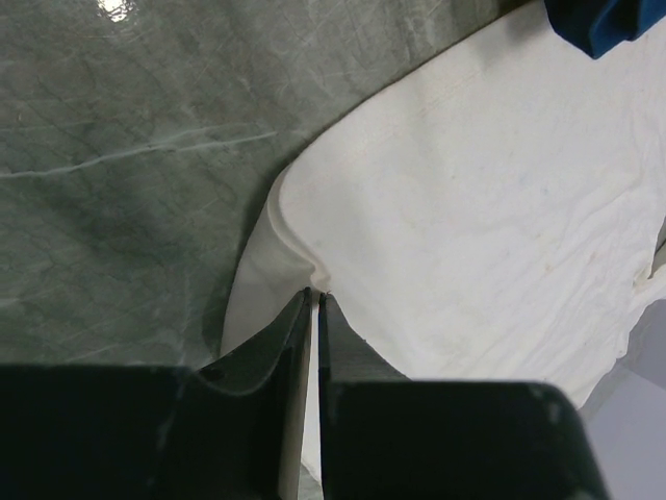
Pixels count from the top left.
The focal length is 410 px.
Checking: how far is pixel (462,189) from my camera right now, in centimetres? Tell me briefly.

Around 23.0 cm.

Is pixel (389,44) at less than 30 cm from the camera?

Yes.

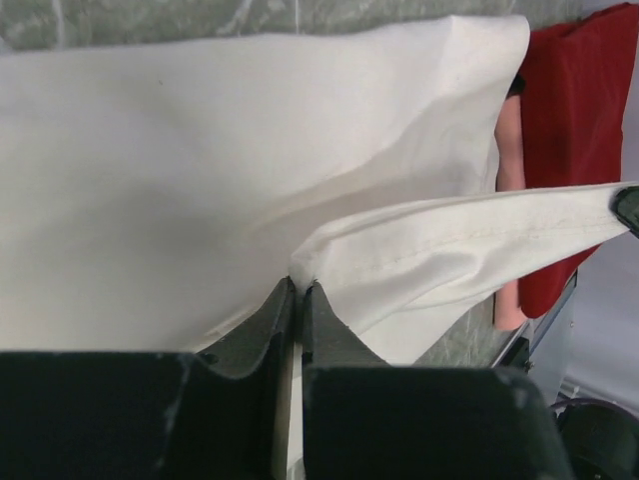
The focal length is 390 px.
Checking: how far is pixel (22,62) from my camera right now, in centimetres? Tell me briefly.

Around 12.0 cm.

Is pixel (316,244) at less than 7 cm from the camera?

No.

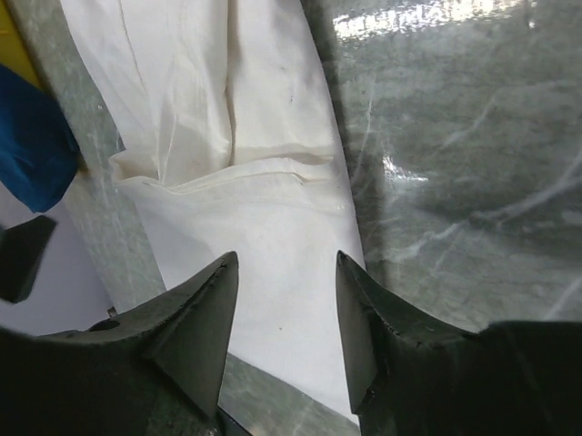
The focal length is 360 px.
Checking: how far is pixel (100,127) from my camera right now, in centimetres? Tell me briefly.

Around 36.6 cm.

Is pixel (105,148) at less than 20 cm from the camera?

No.

